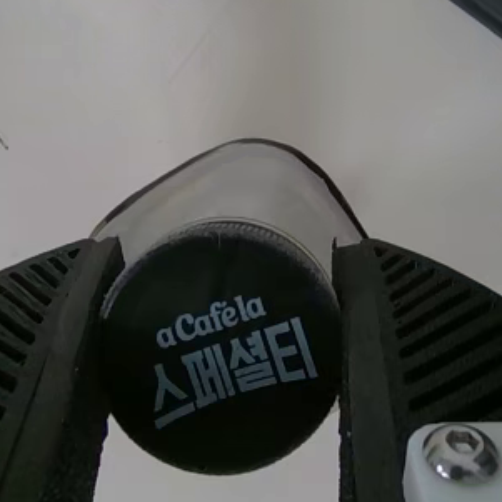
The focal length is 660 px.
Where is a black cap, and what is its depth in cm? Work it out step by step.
Pixel: (220, 366)
Edges: (220, 222), (220, 472)
Size in pixels = 472 - 222 = 250 px
Actual size ~ 3.9 cm
Distance = focal length * actual size / size in pixels = 660 * 3.9 / 250 = 10.3 cm
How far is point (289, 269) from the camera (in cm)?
9.6
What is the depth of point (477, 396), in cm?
7.7
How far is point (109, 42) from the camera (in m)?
0.31
